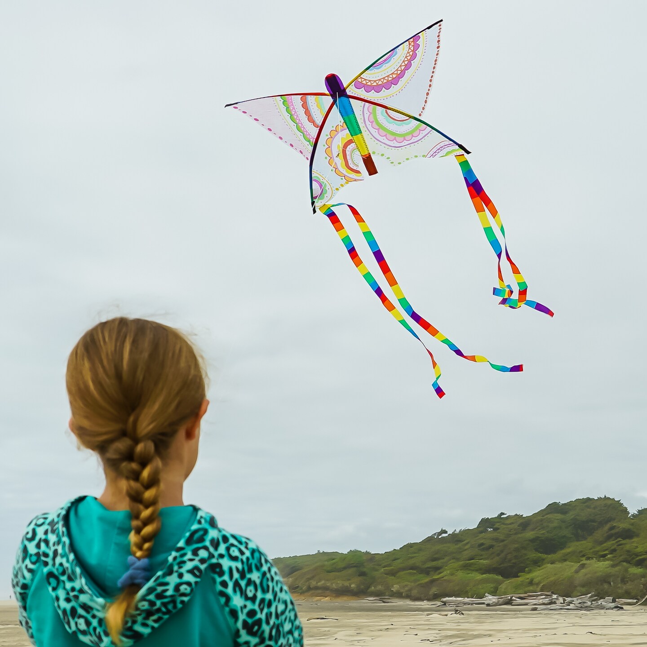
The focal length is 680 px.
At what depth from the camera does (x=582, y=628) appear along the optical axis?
5.85 meters

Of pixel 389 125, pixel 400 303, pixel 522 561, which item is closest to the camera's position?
pixel 400 303

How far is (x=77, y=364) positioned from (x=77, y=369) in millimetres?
11

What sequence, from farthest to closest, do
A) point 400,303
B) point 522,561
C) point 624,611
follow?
point 522,561 → point 624,611 → point 400,303

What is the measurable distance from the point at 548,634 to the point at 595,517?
11297 millimetres

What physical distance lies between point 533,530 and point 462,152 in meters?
12.1

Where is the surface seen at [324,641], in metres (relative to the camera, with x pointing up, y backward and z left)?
(-2.55, -5.44, -0.01)

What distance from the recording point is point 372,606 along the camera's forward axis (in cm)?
1029

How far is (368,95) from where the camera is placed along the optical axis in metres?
5.52

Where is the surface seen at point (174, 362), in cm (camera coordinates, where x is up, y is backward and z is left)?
(-6, -103, 23)

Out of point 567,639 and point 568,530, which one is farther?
point 568,530

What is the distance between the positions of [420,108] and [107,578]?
5.21 metres

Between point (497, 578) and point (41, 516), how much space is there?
1244 centimetres

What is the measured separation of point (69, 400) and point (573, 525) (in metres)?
16.1

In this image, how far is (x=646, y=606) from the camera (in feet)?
27.8

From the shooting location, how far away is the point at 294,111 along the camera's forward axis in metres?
5.90

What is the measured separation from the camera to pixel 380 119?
571cm

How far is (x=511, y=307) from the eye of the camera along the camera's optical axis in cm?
455

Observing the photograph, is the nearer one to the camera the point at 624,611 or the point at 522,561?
the point at 624,611

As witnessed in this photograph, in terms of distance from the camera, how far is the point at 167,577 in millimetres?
932

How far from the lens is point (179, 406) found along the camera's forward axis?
3.32 ft

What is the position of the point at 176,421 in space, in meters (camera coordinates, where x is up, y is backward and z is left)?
(-0.15, -1.01, 0.22)

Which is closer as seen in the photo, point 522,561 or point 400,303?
point 400,303
